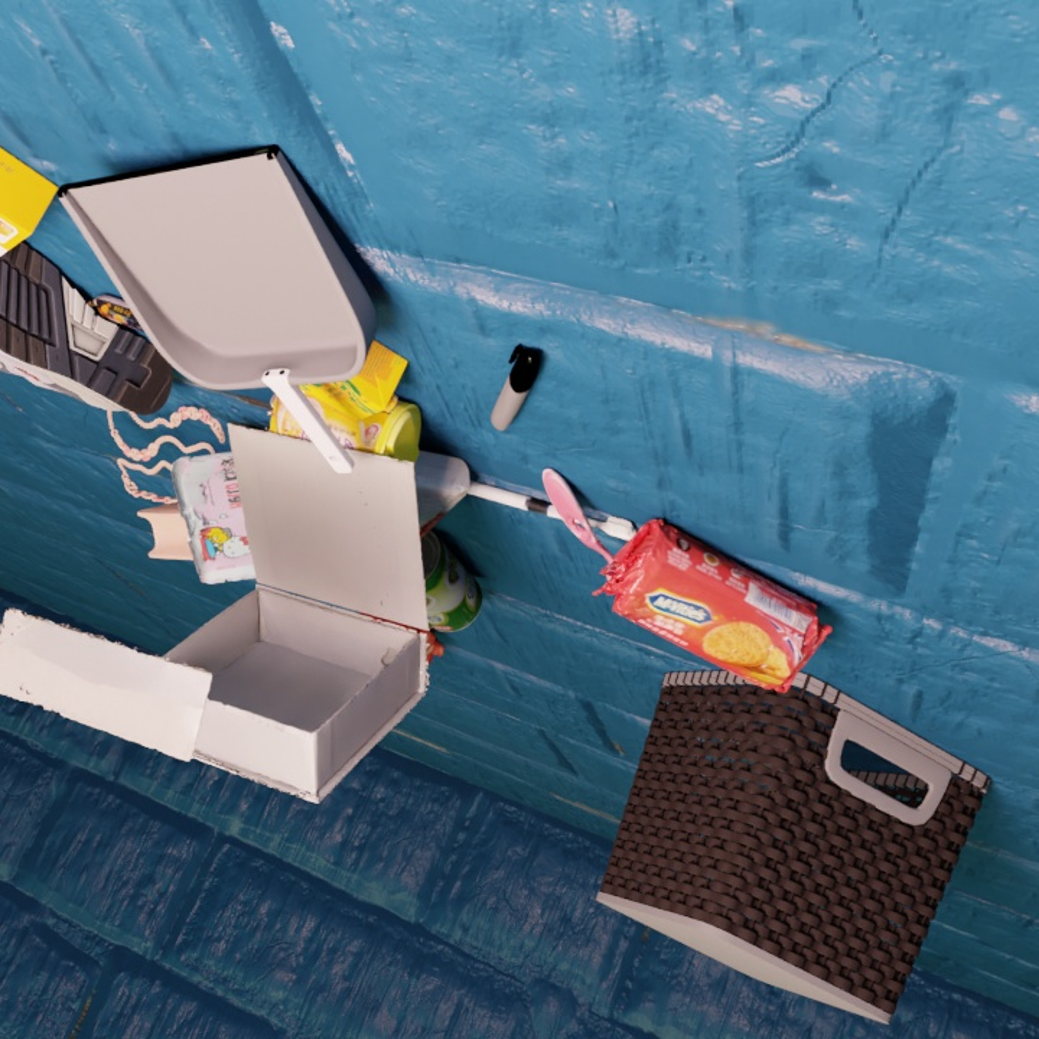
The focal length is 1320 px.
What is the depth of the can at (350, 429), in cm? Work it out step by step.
Opposite edges: (270, 404), (421, 433)
Real span: about 11.7 cm
Span in pixels = sqrt((421 - 270)^2 + (433 - 404)^2) = 154 px
Depth = focal length * real span / span in pixels = 1320 * 11.7 / 154 = 100.3 cm
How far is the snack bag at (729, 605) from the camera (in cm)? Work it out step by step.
Opposite edges: (616, 552), (809, 659)
Real span: about 16.7 cm
Span in pixels = sqrt((809 - 616)^2 + (659 - 552)^2) = 221 px
Depth = focal length * real span / span in pixels = 1320 * 16.7 / 221 = 99.7 cm
